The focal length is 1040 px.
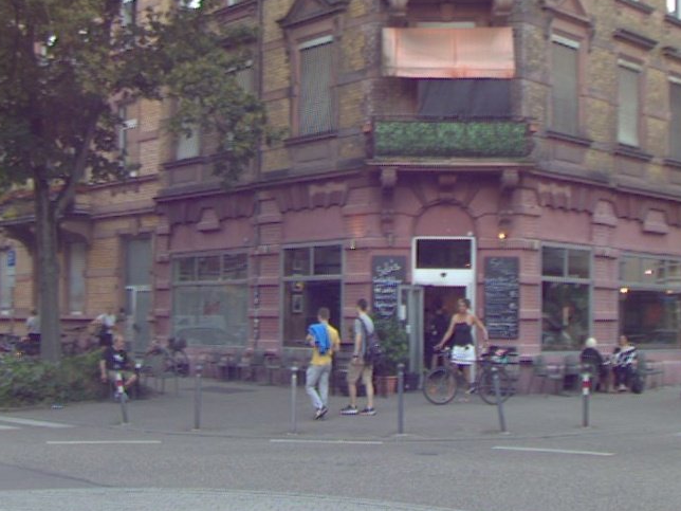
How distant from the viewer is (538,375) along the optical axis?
71.8 ft

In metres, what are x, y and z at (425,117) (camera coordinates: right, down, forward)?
(1.66, -2.61, 20.97)

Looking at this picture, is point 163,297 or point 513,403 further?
point 163,297

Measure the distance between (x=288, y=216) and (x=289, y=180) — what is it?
2.58 ft

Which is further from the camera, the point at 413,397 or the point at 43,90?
the point at 43,90

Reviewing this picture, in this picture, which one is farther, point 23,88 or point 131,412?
point 23,88

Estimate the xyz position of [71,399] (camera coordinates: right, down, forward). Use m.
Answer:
(-5.10, 2.61, 19.32)

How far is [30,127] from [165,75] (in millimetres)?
4579

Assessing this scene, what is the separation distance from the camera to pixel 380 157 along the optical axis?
68.7 ft

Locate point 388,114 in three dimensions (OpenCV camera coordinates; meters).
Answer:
(0.93, -2.69, 21.02)

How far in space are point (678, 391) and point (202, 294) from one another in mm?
11375

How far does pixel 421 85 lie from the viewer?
2101 cm

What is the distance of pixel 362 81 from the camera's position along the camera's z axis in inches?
865

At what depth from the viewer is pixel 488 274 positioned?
70.9 ft

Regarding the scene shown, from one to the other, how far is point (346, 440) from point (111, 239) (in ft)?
56.9

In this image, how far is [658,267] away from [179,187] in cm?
1209

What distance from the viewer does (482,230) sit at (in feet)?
71.2

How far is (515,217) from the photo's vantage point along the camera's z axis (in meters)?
21.8

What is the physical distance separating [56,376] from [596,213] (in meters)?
12.3

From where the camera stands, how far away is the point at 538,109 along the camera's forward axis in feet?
73.5

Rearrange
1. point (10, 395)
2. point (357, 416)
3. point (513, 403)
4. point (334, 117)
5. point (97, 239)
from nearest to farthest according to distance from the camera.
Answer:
1. point (357, 416)
2. point (513, 403)
3. point (10, 395)
4. point (334, 117)
5. point (97, 239)

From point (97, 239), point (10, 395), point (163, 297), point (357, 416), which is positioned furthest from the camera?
point (97, 239)

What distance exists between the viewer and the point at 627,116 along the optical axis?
83.6ft
